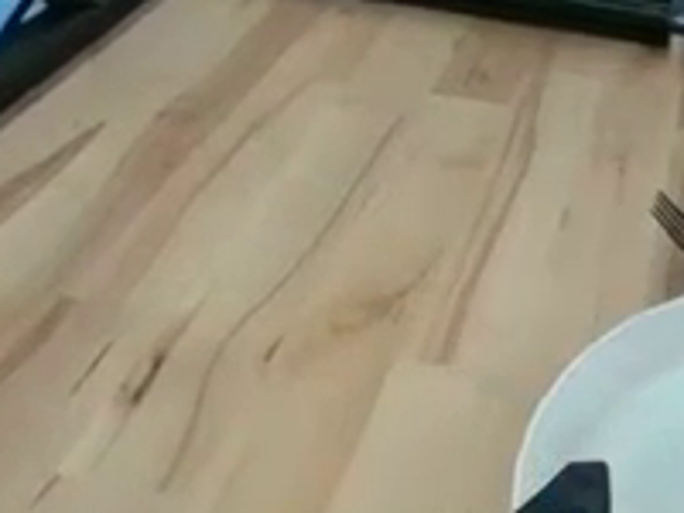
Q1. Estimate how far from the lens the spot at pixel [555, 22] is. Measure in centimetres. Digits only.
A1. 67.2

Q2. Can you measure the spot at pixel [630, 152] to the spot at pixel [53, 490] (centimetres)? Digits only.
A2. 32.0

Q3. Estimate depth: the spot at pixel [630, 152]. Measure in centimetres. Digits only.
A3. 54.9

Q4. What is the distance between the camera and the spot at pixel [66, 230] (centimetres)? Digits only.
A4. 49.1

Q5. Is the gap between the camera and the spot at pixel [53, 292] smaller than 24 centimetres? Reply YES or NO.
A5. NO

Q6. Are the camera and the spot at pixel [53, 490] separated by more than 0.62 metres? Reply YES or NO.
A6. NO

